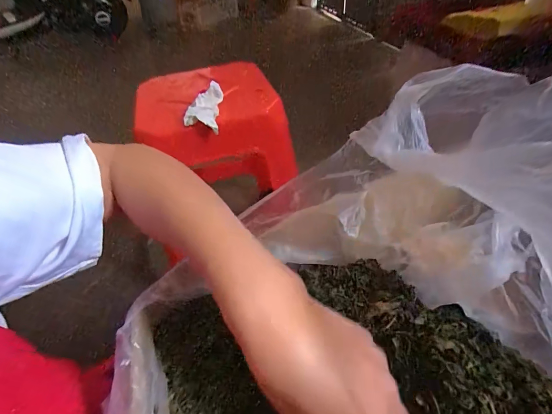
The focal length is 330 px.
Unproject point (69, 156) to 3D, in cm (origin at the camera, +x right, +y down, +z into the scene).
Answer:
(-16.5, -4.0, 26.0)

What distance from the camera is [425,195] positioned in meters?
0.274

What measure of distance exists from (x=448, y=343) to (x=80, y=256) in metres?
0.316

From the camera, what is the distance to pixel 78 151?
0.265m

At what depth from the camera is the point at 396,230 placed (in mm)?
276

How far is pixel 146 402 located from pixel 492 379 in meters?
0.247

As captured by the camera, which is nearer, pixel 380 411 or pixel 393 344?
pixel 380 411

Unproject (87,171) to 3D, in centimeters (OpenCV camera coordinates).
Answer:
(-15.4, -2.9, 26.7)

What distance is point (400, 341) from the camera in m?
0.254

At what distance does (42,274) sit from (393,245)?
0.300 metres

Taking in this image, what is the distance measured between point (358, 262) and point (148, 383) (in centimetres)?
19.6

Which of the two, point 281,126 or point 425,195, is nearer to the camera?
point 425,195

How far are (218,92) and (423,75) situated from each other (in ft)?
1.550

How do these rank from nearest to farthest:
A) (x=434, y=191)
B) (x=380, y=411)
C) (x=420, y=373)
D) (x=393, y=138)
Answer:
(x=380, y=411)
(x=393, y=138)
(x=420, y=373)
(x=434, y=191)

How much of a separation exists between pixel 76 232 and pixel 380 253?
0.840 feet

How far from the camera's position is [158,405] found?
24.4 cm

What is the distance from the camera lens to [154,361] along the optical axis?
0.262 meters

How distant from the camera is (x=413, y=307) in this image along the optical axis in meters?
0.254

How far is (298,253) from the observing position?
30.5 cm

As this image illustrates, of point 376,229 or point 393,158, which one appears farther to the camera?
point 376,229

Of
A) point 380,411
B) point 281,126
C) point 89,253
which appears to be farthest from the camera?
point 281,126

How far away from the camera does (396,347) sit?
255 mm

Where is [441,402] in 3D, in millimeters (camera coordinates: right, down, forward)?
(117, 139, 232)
